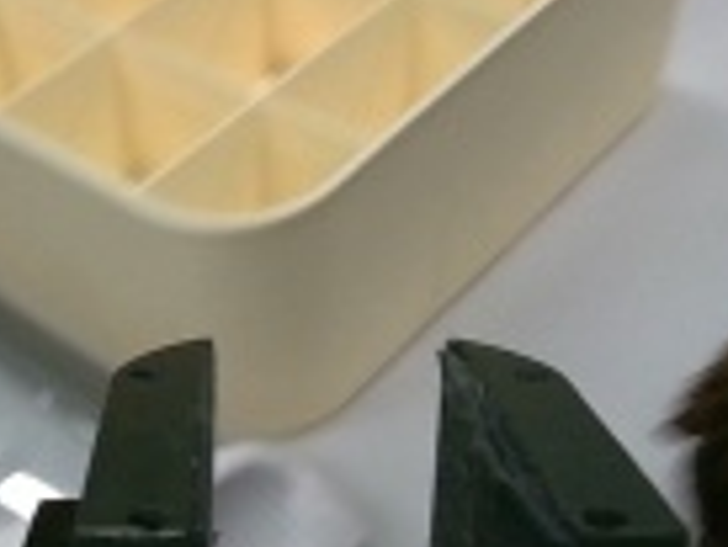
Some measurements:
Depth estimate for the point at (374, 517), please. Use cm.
Looks like 25.8 cm.

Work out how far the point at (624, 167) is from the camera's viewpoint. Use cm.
Approximately 33.9 cm.

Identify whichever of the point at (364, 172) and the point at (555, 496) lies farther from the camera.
Farther: the point at (364, 172)

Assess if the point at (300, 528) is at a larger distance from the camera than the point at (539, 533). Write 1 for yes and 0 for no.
1

